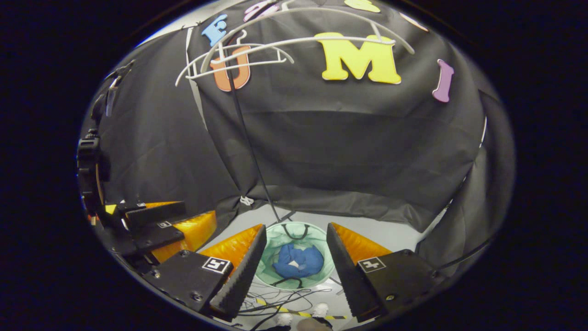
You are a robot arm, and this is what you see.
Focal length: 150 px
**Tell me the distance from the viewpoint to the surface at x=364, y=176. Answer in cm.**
around 73.6 cm

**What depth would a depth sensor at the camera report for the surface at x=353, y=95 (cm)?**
around 48.4 cm

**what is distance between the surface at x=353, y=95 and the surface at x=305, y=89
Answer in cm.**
around 19.6 cm

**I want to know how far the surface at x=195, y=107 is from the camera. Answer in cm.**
around 67.3 cm

